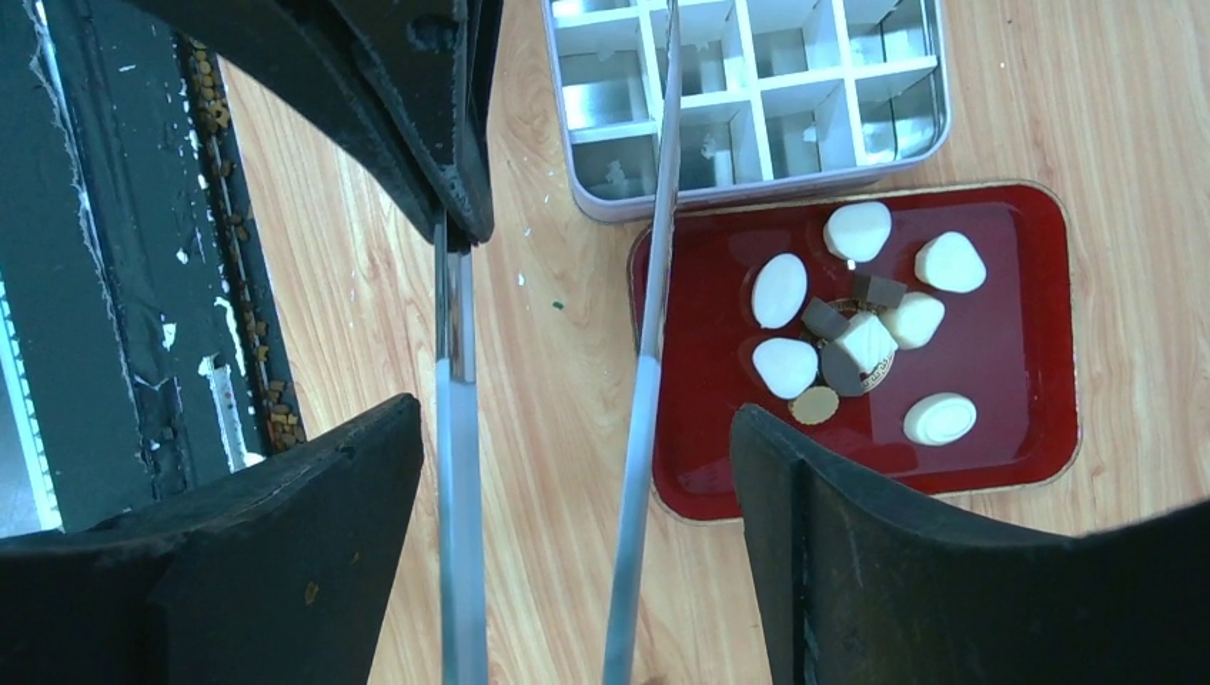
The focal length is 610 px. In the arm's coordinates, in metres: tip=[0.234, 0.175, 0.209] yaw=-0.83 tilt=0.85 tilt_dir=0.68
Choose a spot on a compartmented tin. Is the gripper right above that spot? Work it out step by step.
Compartmented tin: pixel (600, 200)
Spot straight below the gripper: (568, 359)
Gap right in the image ≈ 0.015 m
Gap up in the image ≈ 0.077 m
Image right, in the arm's axes = (cos(yaw), sin(yaw)) = (cos(-0.83), sin(-0.83)) = (0.675, -0.738)
Image up, in the arm's axes = (-sin(yaw), cos(yaw)) = (0.738, 0.675)
Move = gap right × image right + gap up × image up = 0.015 × (0.675, -0.738) + 0.077 × (0.738, 0.675) = (0.067, 0.041) m
New position = tip + move = (0.234, 0.175) + (0.067, 0.041) = (0.301, 0.216) m
Distance to move = √(0.067² + 0.041²) = 0.079 m
Lined up (within 0.02 m)? 0.079 ≥ 0.02, so no
